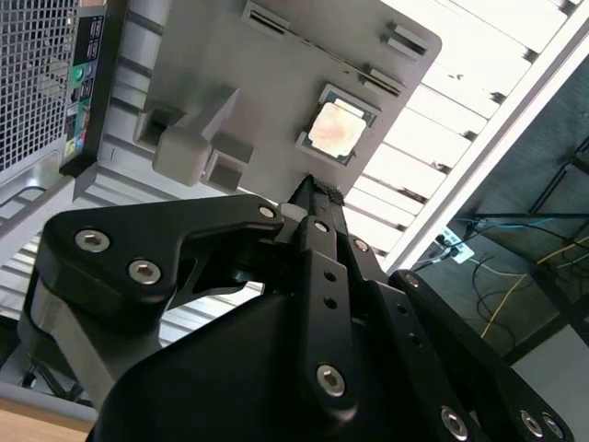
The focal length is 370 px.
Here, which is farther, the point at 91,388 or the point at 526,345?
the point at 526,345

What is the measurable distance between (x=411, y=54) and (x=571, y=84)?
3.738ft

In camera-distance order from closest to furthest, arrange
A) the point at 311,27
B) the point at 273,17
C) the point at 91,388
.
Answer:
the point at 91,388, the point at 273,17, the point at 311,27

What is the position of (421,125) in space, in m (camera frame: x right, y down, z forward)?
(0.123, -0.089, 0.348)

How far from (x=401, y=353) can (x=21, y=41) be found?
0.27 m

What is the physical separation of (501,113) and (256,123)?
230 mm

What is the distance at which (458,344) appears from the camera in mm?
100

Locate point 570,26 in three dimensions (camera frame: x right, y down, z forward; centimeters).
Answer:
(22.9, -15.9, 29.8)

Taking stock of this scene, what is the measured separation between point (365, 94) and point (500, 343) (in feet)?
5.86

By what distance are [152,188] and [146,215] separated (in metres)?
0.33

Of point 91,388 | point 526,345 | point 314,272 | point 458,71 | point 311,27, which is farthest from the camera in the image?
point 526,345

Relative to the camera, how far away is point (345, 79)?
0.32 metres

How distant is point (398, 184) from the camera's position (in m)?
0.38

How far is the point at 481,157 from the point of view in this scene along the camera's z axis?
0.36 meters

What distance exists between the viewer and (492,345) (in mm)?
1708

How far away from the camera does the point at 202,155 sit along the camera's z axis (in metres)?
0.22

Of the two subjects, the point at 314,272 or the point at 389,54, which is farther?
the point at 389,54

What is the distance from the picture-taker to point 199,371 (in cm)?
6.3

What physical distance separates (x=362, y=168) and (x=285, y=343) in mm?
308

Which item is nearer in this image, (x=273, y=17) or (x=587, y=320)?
(x=273, y=17)

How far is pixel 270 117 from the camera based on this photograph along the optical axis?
0.34 meters

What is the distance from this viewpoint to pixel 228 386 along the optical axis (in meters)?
0.06

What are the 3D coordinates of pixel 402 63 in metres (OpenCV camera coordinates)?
(0.095, -0.133, 0.313)
